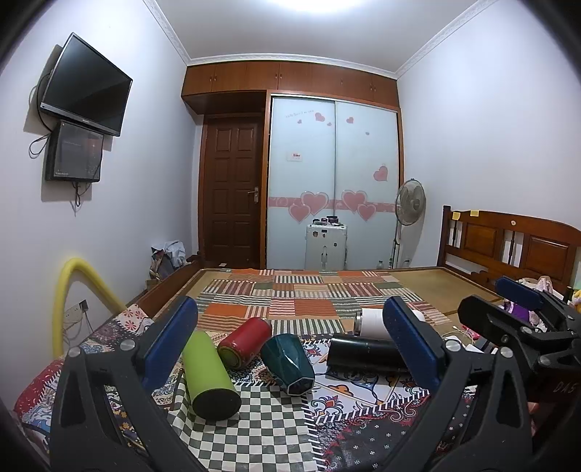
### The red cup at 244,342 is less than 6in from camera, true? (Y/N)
N

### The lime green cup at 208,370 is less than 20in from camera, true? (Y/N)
Y

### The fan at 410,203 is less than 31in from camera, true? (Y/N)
N

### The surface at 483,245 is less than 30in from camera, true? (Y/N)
N

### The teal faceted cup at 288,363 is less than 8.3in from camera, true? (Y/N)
N

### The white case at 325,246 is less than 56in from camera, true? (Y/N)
N

